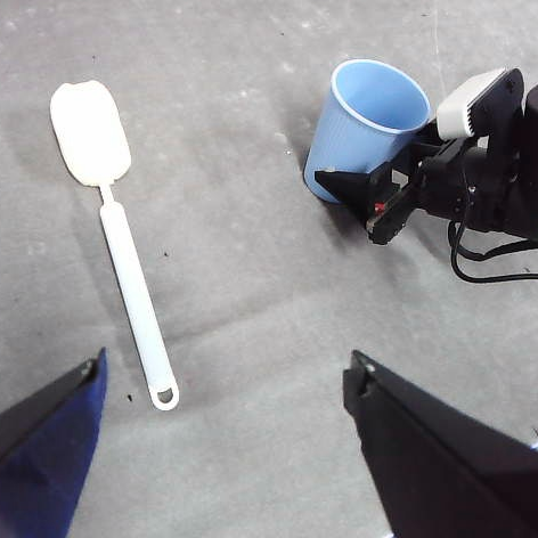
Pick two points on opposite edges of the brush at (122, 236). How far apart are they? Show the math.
Real size: about 26.9 cm
Edges: (74, 84), (176, 404)
Size in the image = sqrt((176 - 74)^2 + (404 - 84)^2) = 336 px
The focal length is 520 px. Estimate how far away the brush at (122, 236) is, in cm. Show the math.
Distance from the camera = focal length * real size / size in the image = 520 * 26.9 / 336 = 41.6 cm
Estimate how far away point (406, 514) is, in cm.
10.1
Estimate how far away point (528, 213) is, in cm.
34.6
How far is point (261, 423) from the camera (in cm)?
36.7
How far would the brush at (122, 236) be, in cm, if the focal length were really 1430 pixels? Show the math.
Distance from the camera = focal length * real size / size in the image = 1430 * 26.9 / 336 = 114.5 cm
